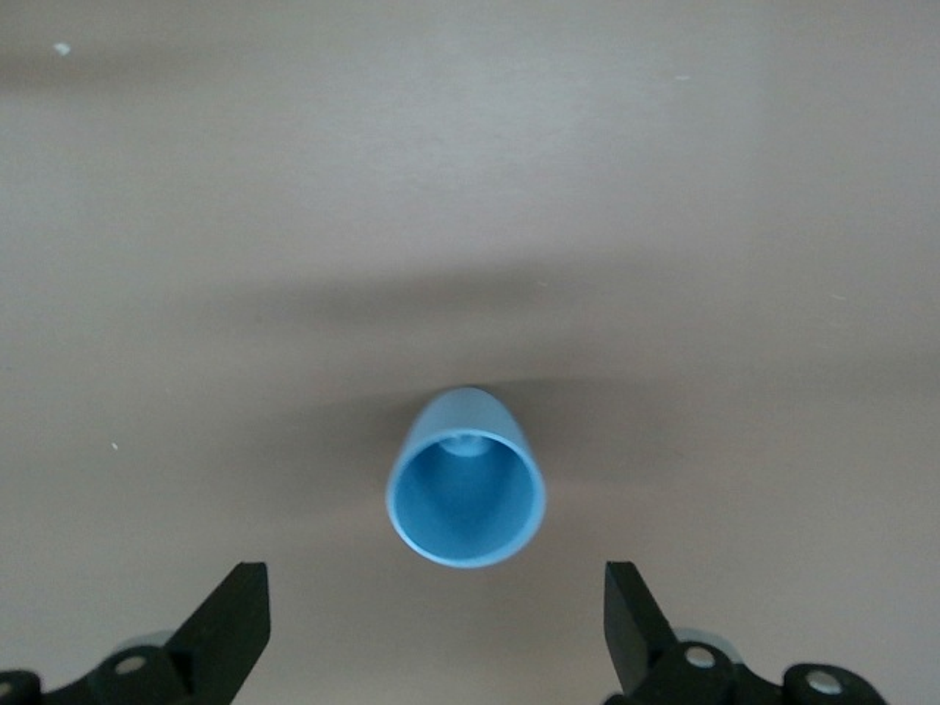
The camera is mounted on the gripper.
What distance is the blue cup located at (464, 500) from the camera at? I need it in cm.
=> I'd say 35.6 centimeters.
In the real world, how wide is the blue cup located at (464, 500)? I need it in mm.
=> My estimate is 81 millimeters.
